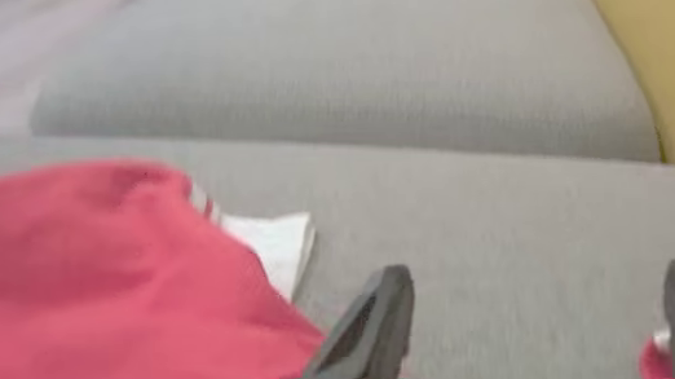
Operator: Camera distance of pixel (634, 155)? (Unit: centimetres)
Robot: ~53.1 cm.
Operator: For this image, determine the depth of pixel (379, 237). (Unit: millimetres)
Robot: ~313 mm.
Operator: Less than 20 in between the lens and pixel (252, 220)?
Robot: Yes.
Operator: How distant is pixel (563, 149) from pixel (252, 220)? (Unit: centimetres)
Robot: ~30.4 cm.
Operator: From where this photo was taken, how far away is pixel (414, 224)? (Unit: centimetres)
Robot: ~32.3 cm.
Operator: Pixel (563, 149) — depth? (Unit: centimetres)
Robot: ~52.5 cm.
